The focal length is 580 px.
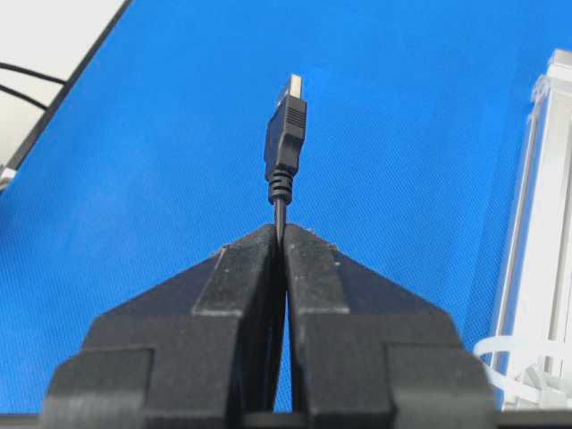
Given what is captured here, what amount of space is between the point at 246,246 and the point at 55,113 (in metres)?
0.21

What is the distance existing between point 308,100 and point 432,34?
8.4 cm

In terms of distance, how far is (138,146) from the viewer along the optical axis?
28.1 centimetres

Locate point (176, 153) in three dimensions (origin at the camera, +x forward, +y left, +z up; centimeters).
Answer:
(27.9, 5.1, 3.3)

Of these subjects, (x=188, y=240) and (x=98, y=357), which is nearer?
(x=98, y=357)

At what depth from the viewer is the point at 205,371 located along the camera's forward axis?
0.08 metres

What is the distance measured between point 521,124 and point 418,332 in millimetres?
237

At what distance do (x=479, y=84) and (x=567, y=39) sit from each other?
0.06m

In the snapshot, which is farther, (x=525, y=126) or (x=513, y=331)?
(x=525, y=126)

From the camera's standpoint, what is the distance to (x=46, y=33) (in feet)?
1.06

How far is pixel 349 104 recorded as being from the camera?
11.62 inches

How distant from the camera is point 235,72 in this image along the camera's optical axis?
0.30m

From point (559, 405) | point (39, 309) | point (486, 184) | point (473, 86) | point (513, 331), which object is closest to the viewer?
point (559, 405)

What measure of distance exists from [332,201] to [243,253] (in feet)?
0.51

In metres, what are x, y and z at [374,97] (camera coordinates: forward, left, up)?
(0.297, -0.047, 0.064)

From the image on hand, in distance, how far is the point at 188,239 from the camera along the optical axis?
0.26 meters

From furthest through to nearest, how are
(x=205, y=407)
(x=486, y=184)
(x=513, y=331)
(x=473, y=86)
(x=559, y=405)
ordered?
(x=473, y=86), (x=486, y=184), (x=513, y=331), (x=559, y=405), (x=205, y=407)

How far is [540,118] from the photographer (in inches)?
10.49

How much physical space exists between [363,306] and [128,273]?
172 millimetres

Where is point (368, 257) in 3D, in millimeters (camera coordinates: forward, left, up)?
(254, -38, -15)

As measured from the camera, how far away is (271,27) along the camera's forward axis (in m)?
0.32

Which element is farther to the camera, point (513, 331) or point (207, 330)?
point (513, 331)

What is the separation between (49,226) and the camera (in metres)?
0.26
